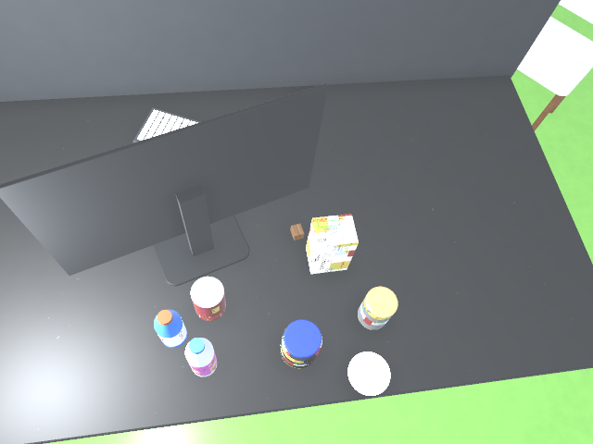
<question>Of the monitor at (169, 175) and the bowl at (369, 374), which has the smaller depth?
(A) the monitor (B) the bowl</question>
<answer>A</answer>
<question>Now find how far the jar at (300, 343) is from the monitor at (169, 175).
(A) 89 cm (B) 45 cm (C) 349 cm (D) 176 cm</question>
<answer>B</answer>
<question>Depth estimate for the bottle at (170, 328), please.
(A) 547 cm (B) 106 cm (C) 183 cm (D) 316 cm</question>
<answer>B</answer>
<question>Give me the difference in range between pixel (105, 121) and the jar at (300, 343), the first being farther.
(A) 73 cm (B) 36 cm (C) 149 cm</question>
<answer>B</answer>
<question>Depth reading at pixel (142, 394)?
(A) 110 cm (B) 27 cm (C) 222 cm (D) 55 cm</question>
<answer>A</answer>
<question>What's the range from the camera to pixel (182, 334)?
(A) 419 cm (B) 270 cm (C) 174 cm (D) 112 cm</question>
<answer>D</answer>
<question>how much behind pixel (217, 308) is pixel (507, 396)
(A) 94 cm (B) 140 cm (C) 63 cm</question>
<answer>A</answer>
